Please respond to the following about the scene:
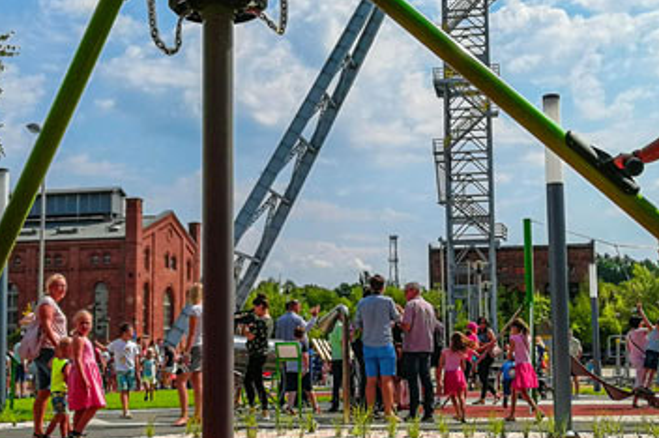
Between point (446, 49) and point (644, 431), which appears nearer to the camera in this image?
point (446, 49)

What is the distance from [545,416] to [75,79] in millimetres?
11617

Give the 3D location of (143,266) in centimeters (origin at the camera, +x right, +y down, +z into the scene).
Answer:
(-1416, 362, 6597)

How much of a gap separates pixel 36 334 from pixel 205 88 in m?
6.75

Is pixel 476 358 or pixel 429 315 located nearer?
pixel 429 315

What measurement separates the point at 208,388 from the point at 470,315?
1602 inches

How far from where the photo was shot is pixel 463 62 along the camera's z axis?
4.65m

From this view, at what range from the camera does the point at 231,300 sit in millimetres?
4606

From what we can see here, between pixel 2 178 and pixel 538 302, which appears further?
pixel 538 302

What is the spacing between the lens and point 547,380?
27444 millimetres

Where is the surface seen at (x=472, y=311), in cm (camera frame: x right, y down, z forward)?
(728, 473, 4525)

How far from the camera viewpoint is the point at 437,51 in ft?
15.6

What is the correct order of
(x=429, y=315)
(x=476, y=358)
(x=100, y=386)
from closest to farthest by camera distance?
(x=100, y=386), (x=429, y=315), (x=476, y=358)

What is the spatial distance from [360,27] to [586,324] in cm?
4782

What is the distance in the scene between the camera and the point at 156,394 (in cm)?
2805

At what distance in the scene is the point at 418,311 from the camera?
42.4 feet

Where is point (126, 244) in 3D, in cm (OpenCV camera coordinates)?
(-1524, 189, 6501)

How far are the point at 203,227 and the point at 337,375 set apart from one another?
11.8 m

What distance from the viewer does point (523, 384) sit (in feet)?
44.0

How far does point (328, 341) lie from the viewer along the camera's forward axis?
60.3ft

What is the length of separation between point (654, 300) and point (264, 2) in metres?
75.8

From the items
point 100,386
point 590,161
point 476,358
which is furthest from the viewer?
point 476,358

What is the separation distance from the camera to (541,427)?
11.2 m
